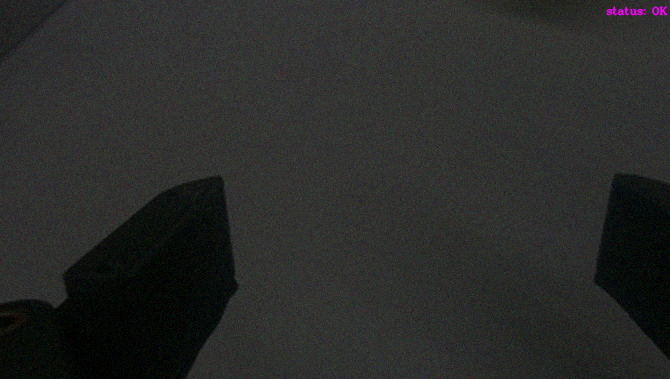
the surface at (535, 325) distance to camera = 12.8 centimeters
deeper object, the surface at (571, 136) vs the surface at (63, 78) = the surface at (63, 78)
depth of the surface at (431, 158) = 17.5 centimeters
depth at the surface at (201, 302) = 8.5 centimeters
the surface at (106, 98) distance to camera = 28.4 centimeters
